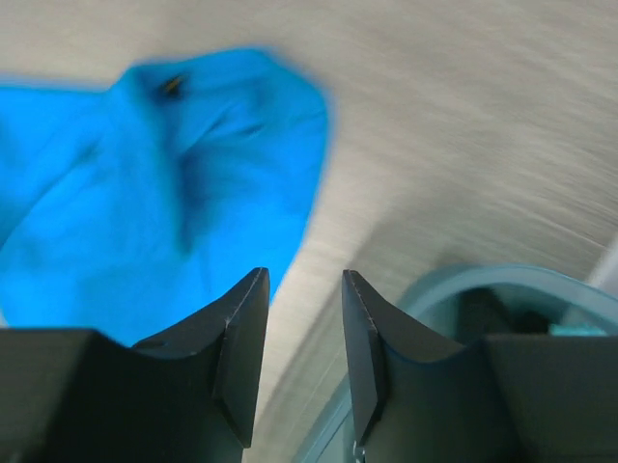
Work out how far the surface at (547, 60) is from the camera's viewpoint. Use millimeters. I'd say 264 mm.
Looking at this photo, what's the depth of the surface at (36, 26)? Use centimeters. Roughly 24.5 cm.
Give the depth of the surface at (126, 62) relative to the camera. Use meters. Roughly 0.253 m.
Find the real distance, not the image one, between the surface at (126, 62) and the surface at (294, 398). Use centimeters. Best guess: 30.3 cm.
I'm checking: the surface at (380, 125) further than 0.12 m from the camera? Yes
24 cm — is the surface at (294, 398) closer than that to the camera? No
